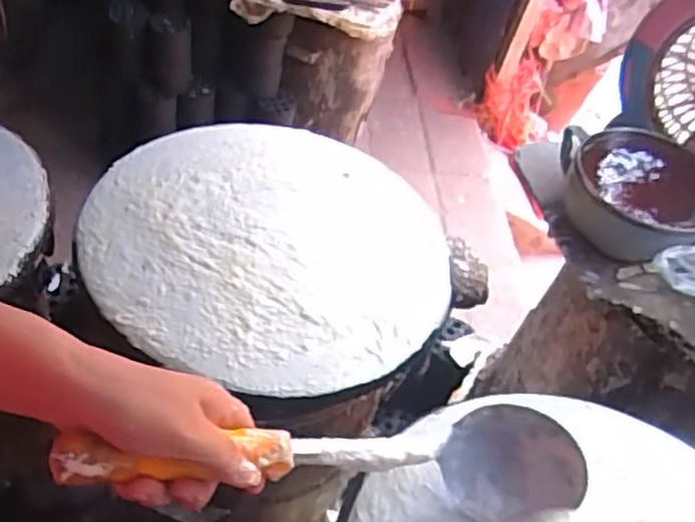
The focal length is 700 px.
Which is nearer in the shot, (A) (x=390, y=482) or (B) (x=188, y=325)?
(A) (x=390, y=482)

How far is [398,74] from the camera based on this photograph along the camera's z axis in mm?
2676

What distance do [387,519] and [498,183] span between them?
6.261 ft

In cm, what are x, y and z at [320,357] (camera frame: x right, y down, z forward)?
(-2.8, 8.6, 63.8)

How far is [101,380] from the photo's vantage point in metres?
0.354

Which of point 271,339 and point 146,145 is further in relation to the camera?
point 146,145

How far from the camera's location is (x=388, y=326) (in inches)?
26.52

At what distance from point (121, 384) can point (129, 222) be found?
1.205 feet

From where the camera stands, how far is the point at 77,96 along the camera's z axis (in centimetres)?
192.0

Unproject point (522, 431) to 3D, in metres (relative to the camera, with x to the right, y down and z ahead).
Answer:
(0.123, 0.125, 0.562)

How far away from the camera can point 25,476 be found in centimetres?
85.9

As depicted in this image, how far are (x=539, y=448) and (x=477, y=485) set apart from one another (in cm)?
5.3

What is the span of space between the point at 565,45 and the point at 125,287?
2.274m

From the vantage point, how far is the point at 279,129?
2.799 feet

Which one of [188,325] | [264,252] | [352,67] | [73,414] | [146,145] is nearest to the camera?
[73,414]

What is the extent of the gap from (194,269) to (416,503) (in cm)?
28.1

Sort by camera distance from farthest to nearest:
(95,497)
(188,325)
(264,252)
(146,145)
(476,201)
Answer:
(476,201)
(95,497)
(146,145)
(264,252)
(188,325)

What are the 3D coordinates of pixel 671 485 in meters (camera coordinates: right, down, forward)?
(0.239, 0.170, 0.604)

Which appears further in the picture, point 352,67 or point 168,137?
point 352,67

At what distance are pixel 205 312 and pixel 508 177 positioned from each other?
195.8 cm

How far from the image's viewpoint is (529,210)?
2406mm

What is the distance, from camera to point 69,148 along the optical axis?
1934 millimetres

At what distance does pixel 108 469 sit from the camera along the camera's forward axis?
1.176 ft
